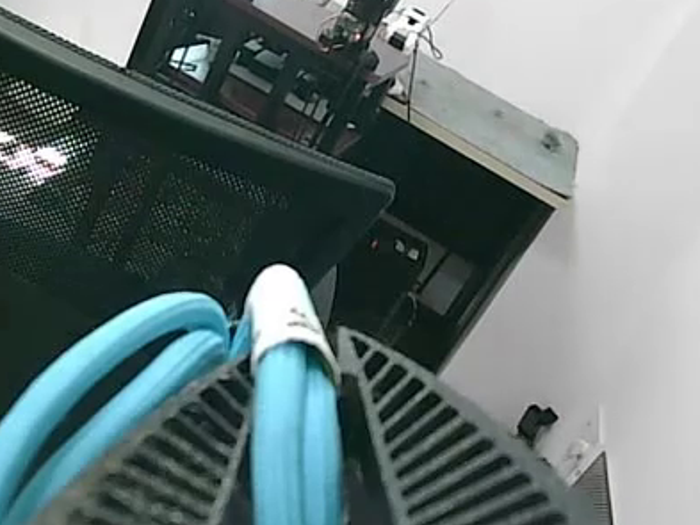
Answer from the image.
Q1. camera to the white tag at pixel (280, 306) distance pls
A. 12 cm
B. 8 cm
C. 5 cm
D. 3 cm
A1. A

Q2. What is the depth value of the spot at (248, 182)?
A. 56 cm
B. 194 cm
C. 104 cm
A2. A

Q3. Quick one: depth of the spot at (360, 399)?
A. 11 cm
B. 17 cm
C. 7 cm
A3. A

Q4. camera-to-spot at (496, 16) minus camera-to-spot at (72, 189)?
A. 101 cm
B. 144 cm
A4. B

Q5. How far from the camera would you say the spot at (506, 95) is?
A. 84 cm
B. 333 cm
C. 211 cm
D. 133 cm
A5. C

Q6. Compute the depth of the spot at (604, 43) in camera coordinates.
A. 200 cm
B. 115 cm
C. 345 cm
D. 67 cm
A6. A

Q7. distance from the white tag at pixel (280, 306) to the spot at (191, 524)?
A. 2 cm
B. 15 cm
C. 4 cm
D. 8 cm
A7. C

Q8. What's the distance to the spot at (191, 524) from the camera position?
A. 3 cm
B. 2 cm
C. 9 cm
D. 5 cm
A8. C

